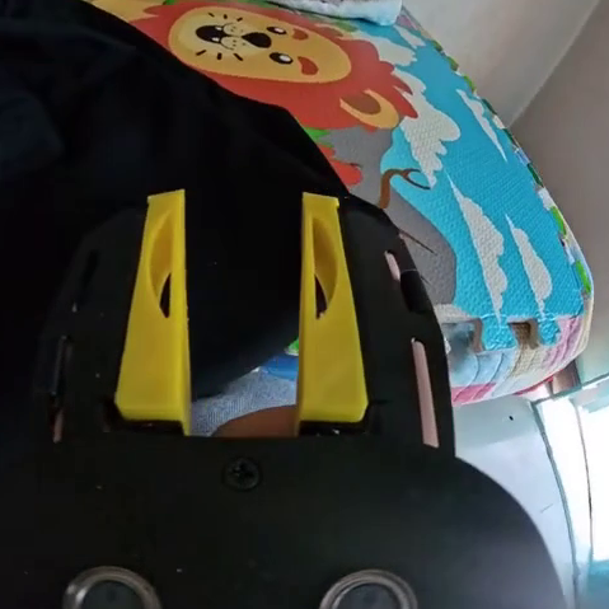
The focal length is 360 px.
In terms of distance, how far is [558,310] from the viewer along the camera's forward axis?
48.2 cm

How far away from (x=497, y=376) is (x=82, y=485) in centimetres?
51.0

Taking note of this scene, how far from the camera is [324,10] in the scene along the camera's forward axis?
0.733 m

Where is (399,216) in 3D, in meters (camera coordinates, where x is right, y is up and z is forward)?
(0.120, 0.103, 0.430)

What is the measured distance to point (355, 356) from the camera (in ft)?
0.252

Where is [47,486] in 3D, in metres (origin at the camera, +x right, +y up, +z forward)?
(-0.038, -0.032, 0.046)

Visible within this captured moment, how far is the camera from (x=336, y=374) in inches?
2.92

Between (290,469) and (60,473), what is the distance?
37 millimetres

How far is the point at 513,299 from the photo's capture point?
0.450m

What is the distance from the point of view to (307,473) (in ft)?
0.182

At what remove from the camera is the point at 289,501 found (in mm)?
53

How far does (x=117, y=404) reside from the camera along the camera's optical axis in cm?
6.3

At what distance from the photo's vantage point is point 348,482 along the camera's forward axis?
5.6cm

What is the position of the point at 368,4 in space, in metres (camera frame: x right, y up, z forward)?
(0.211, 0.788, 0.740)
